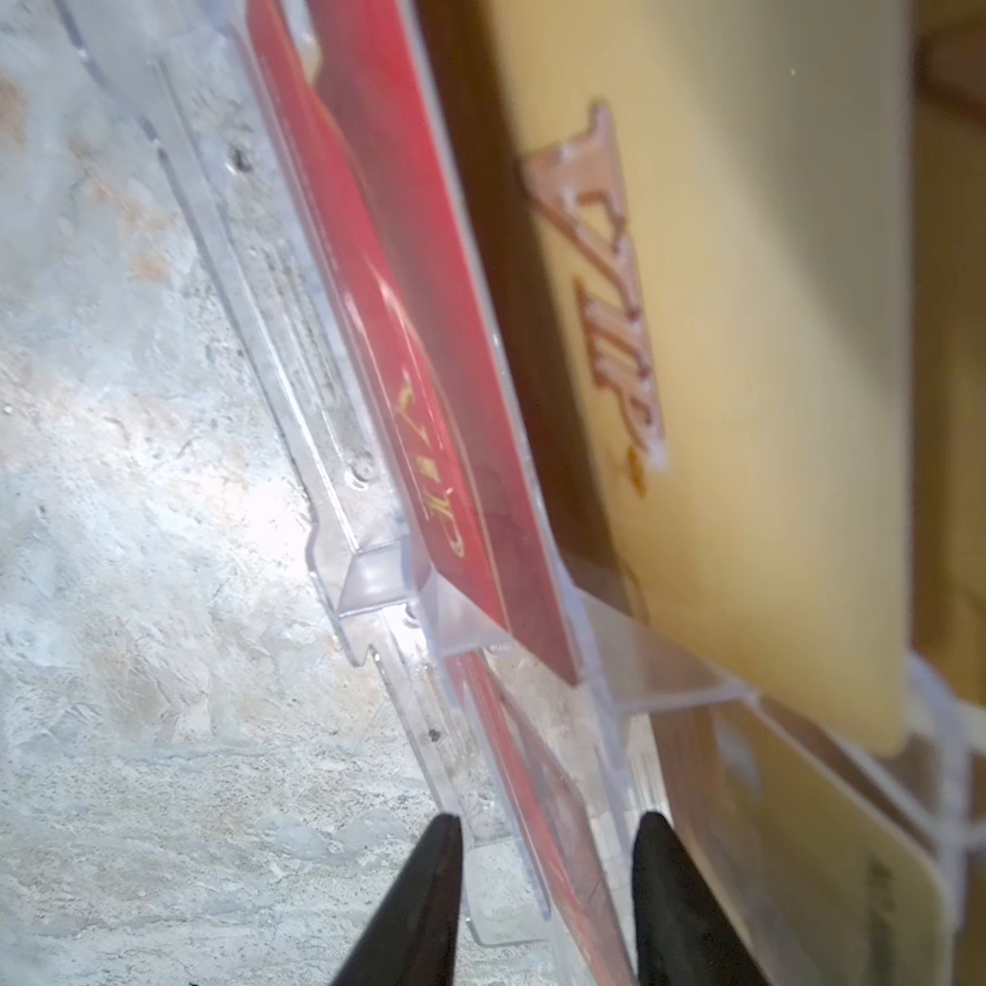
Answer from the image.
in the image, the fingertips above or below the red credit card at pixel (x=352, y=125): below
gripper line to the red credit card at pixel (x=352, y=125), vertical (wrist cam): up: 10 cm
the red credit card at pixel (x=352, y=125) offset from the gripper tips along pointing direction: 1 cm
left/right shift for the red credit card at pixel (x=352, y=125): left: 2 cm
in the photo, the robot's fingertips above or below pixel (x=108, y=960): above
